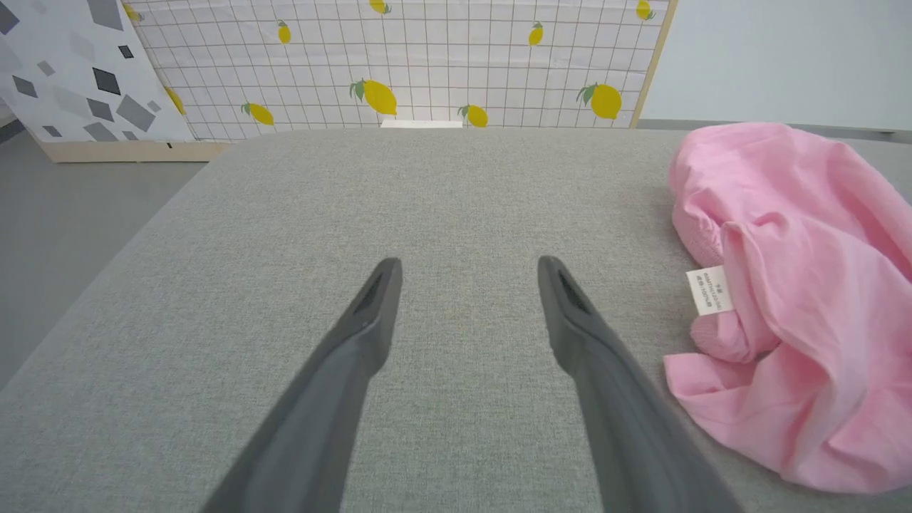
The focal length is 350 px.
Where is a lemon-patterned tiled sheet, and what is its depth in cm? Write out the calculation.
Location: (271, 66)
Edge pixels: (156, 70), (647, 70)
Size in pixels = 647 - 156 = 491 px
Real size ≈ 124.2 cm
Distance from the camera = focal length · real size / size in pixels = 350 · 124.2 / 491 = 88.5 cm
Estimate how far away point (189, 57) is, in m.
0.838
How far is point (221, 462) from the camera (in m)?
0.179
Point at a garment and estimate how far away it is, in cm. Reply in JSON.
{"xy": [777, 417], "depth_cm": 15.7}
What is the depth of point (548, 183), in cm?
33.6
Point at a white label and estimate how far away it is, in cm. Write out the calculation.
Location: (707, 280)
Edge pixels: (704, 269), (715, 313)
Size in pixels = √((715 - 704)² + (313 - 269)²) = 45 px
Real size ≈ 2.5 cm
Distance from the camera = focal length · real size / size in pixels = 350 · 2.5 / 45 = 19.4 cm
